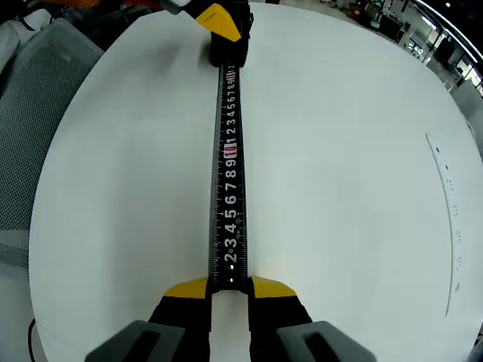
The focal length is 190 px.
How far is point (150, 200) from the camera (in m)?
0.148
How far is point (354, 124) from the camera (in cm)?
17.6
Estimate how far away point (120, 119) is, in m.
0.178
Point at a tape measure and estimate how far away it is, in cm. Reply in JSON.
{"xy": [229, 263], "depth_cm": 11.6}
